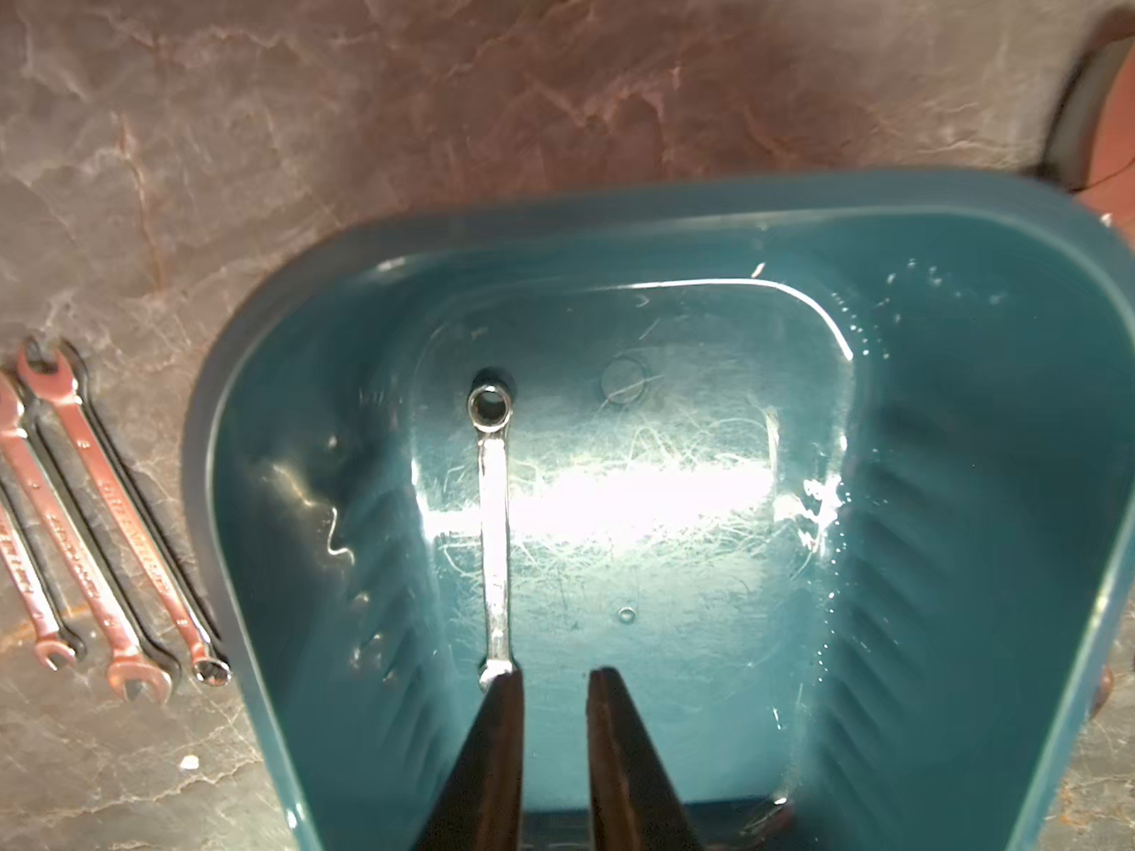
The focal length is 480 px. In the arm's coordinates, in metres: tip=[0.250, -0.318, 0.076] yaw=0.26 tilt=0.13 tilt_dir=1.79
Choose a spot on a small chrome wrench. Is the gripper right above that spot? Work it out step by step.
Small chrome wrench: at (58, 648)
Where the gripper would land: (557, 518)
Offset right in the picture: about -0.185 m
Offset up in the picture: about -0.053 m
Picture right, in the arm's axes = (cos(yaw), sin(yaw)) = (cos(0.26), sin(0.26)) = (0.966, 0.257)
Picture up, in the arm's axes = (-sin(yaw), cos(yaw)) = (-0.257, 0.966)
Move = offset right * picture right + offset up * picture up = -0.185 * (0.966, 0.257) + (-0.053) * (-0.257, 0.966) = (-0.165, -0.099) m
Target = tip + move = (0.250, -0.318) + (-0.165, -0.099) = (0.085, -0.417) m
Distance to move = sqrt((-0.165)^2 + (-0.099)^2) = 0.192 m
Lined up (within 0.02 m)? 0.192 >= 0.02, so no
